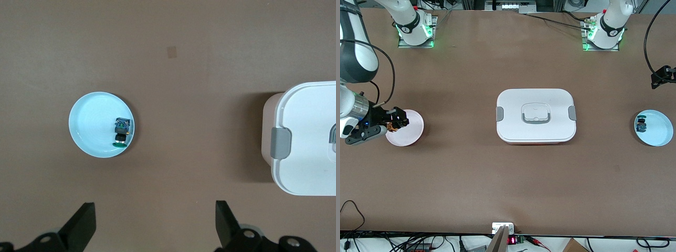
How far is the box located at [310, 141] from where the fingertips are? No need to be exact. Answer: 379 mm
